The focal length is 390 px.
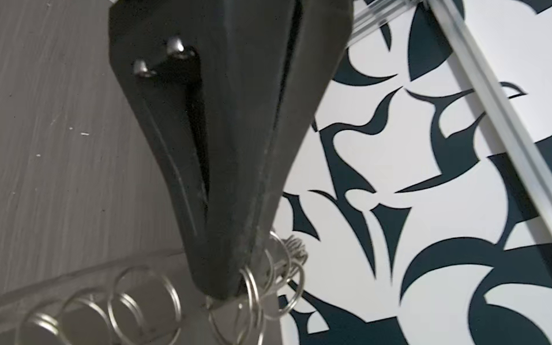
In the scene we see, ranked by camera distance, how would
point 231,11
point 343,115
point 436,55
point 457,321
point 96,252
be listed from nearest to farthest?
point 231,11 < point 96,252 < point 457,321 < point 436,55 < point 343,115

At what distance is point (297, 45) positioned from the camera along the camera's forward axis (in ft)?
0.311

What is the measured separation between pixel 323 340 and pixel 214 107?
0.610 m

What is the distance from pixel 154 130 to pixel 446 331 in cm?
54.6

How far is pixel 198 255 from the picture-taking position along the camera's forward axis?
0.361ft

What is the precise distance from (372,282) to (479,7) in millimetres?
451

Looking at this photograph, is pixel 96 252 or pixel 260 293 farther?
pixel 96 252

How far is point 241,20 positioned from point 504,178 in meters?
0.576

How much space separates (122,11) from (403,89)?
64.0 cm

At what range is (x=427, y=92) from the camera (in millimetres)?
664

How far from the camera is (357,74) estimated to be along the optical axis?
75.8 centimetres

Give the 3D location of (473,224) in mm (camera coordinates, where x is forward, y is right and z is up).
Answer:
(569, 268, -65)

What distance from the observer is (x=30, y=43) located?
16.95 inches

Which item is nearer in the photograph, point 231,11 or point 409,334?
point 231,11

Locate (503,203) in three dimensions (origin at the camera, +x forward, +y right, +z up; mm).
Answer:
(555, 300, -37)

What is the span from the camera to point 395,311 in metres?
0.592

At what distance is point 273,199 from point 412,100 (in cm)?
62.7

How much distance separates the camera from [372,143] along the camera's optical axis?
2.277ft

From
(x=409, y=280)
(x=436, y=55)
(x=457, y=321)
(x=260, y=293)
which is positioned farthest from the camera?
(x=436, y=55)

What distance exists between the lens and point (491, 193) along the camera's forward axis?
56.8cm

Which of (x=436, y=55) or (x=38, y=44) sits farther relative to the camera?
(x=436, y=55)

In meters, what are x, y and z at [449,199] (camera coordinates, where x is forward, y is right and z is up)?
(0.597, 0.248, -0.035)

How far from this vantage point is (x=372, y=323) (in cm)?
60.5
